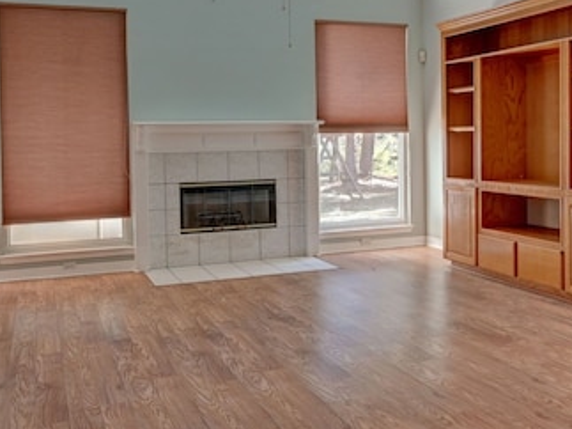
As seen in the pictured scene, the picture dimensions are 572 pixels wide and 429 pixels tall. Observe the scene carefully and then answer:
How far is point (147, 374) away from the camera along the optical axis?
383 cm

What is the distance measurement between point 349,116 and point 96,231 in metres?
2.89

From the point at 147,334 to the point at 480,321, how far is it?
2220 millimetres

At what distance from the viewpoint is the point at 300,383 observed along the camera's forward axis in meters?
3.58

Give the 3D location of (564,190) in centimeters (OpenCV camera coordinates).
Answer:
(208, -18, 492)

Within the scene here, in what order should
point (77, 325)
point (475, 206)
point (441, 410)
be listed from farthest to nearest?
point (475, 206)
point (77, 325)
point (441, 410)

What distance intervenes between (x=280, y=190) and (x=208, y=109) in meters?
1.14

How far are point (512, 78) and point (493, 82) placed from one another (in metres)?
0.20

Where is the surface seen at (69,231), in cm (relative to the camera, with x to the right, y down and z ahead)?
(-207, 15, 678)

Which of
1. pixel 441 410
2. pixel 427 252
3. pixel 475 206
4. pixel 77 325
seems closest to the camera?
pixel 441 410

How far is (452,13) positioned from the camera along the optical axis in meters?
6.91

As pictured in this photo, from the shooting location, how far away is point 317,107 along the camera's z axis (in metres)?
7.27

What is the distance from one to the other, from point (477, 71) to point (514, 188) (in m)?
1.12

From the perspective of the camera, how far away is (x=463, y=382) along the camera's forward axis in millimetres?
3485

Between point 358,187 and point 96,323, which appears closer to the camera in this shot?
point 96,323

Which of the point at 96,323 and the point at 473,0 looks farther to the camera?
the point at 473,0

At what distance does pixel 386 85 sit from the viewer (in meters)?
7.47

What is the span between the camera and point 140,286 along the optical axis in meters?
6.11

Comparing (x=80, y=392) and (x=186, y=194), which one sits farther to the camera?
(x=186, y=194)

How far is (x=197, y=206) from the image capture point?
6931 mm

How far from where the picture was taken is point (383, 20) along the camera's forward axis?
7.35 metres

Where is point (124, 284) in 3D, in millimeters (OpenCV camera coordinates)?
(-1413, 605, 6213)

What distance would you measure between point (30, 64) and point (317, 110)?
2.86 meters
